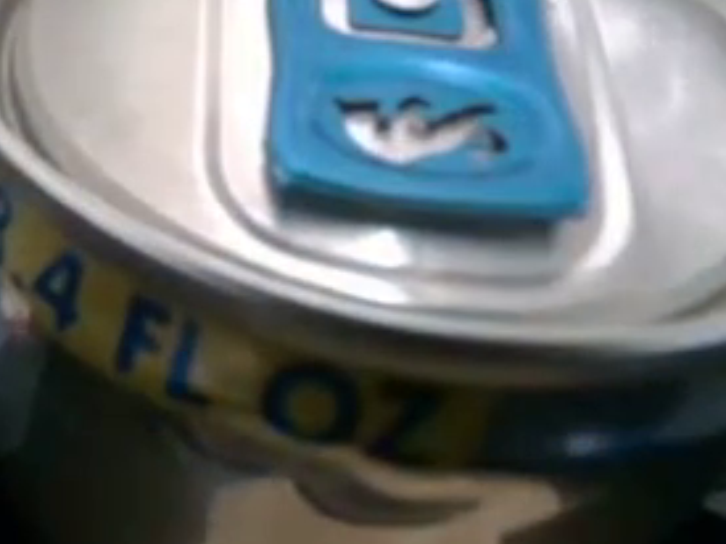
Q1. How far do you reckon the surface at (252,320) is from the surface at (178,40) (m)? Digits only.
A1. 0.026

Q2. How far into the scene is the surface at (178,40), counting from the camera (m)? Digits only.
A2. 0.063

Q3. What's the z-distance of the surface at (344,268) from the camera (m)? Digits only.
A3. 0.054

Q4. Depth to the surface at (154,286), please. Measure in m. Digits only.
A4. 0.048

